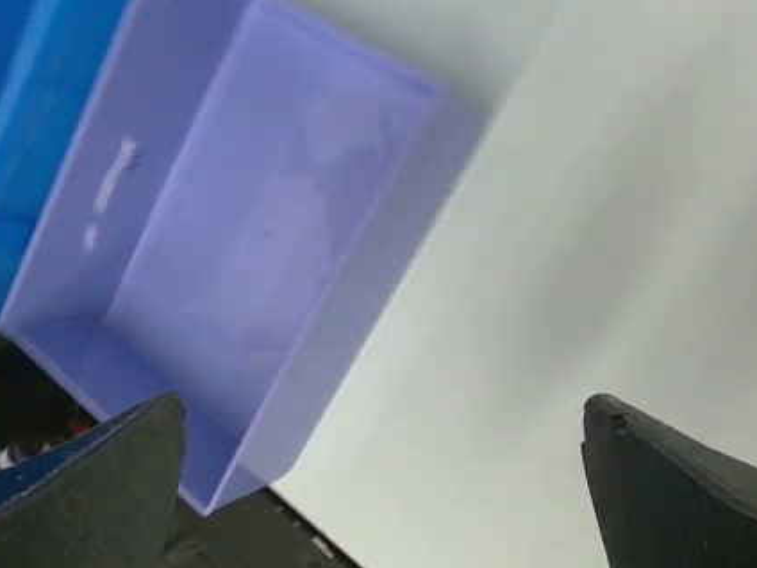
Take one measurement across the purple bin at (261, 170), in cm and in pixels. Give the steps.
Actual size: about 17.8 cm
Edges: (66, 160), (372, 326)
Size in pixels = sqrt((372 - 66)^2 + (326 - 160)^2) = 348 px
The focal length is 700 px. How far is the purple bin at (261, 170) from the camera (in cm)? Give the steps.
Depth = focal length * actual size / size in pixels = 700 * 17.8 / 348 = 35.8 cm
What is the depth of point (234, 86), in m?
0.398
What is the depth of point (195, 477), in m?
0.353
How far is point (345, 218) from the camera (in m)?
0.374
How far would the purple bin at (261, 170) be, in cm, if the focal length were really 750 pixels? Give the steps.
Depth = focal length * actual size / size in pixels = 750 * 17.8 / 348 = 38.4 cm
